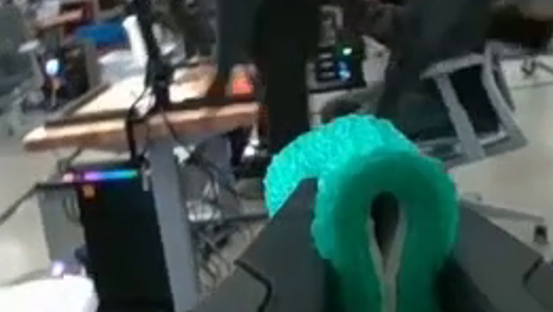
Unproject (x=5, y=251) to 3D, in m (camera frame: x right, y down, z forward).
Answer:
(-1.288, 0.445, 3.380)

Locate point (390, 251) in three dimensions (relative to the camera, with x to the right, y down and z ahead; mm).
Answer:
(14, 11, 84)

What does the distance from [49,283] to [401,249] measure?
2.071 ft

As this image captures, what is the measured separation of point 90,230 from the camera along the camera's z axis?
2.50 m

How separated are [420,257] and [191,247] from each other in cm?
235.0

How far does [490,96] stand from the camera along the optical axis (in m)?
2.35

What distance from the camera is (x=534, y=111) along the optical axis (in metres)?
4.39

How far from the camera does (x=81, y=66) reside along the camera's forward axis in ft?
17.38

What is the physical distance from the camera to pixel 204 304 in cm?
6.7

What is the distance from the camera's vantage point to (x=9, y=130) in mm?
5376

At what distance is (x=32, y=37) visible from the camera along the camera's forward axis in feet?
17.12

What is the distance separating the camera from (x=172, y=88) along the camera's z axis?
244.0 centimetres

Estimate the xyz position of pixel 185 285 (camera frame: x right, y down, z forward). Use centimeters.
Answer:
(-30.7, 43.4, 241.5)

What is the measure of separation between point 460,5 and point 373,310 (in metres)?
0.18

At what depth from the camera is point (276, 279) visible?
0.232ft
